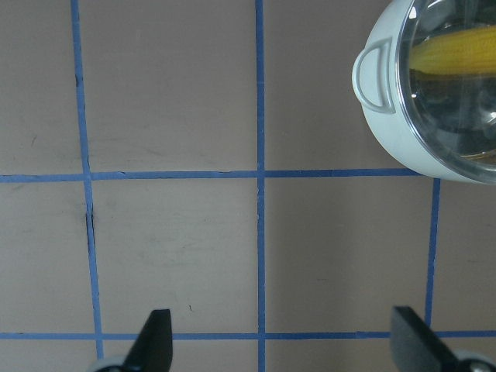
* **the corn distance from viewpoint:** 379 millimeters
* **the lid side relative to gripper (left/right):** right
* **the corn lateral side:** right
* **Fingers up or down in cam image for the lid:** up
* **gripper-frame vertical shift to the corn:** up: 177 millimeters
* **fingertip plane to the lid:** 241 millimeters
